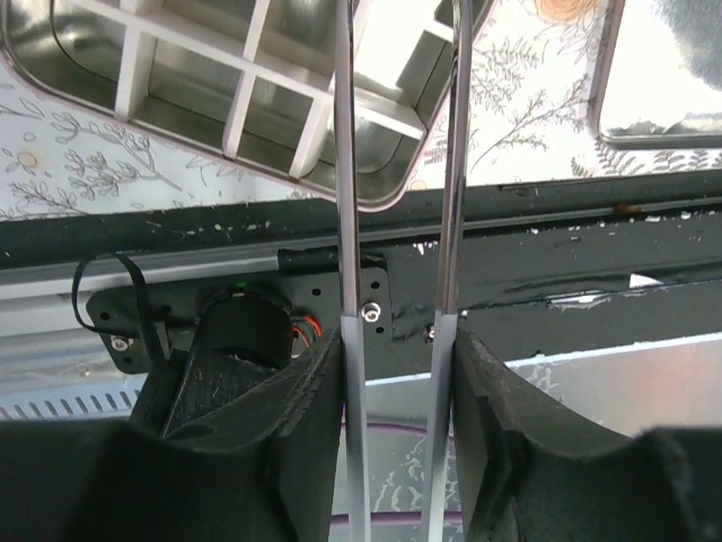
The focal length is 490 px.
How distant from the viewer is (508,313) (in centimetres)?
36.4

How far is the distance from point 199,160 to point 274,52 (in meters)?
0.078

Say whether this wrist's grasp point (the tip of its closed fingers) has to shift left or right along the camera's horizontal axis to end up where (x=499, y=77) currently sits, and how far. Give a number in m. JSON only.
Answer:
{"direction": "right", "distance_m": 0.067}

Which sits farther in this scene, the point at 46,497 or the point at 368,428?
the point at 368,428

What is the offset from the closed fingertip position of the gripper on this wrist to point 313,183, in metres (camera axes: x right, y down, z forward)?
(-0.037, -0.066, 0.107)

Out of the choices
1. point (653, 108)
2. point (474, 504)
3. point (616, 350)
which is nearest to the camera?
point (474, 504)

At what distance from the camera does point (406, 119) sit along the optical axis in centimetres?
24.3

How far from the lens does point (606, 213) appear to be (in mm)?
342

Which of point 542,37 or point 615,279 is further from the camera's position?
point 615,279

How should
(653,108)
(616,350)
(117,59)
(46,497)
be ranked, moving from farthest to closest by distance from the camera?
(616,350) > (653,108) > (117,59) > (46,497)

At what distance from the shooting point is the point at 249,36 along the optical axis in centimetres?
21.1

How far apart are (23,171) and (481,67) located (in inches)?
10.43

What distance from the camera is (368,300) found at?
351 millimetres

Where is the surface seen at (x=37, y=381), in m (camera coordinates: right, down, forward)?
(-0.233, 0.080, 0.372)

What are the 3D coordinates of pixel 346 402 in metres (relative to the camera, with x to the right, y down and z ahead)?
(-0.003, 0.035, 0.128)

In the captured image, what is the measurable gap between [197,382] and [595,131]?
0.876ft

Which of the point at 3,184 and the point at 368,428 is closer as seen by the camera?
the point at 3,184

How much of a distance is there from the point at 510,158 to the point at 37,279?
12.32 inches

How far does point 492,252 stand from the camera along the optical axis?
13.22 inches

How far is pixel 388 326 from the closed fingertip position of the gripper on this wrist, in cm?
21.5

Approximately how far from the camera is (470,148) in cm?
29.5

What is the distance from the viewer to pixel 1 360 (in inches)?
14.22

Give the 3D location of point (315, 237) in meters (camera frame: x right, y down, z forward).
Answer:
(-0.030, -0.023, 0.340)

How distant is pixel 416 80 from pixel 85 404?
0.341 metres

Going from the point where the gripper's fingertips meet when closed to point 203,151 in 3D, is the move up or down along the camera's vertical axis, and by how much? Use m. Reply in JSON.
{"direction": "up", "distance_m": 0.076}

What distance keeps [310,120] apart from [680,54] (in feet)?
0.729

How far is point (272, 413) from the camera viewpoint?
0.081m
